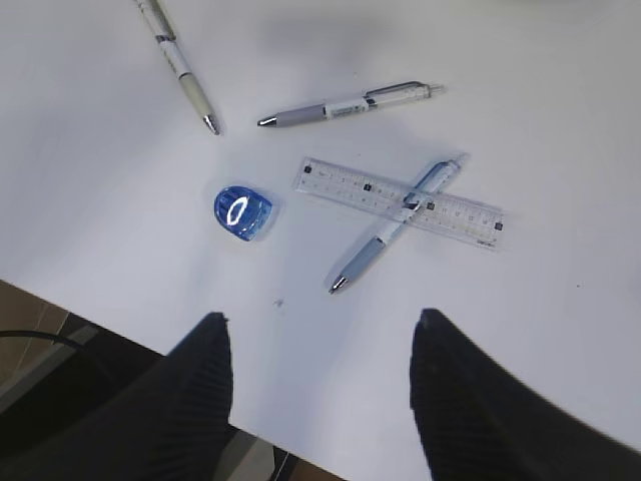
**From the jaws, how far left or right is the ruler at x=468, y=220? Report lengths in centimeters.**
right 11.7cm

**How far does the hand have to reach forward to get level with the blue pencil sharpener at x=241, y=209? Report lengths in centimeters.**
24.2cm

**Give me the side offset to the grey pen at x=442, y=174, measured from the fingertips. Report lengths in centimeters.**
right 9.9cm

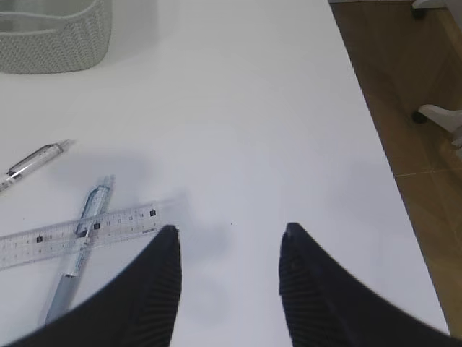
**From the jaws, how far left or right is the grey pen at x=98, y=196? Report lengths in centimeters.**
left 11.9cm

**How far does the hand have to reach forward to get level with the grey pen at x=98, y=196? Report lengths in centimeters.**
19.2cm

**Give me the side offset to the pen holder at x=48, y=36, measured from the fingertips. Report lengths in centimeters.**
left 15.8cm

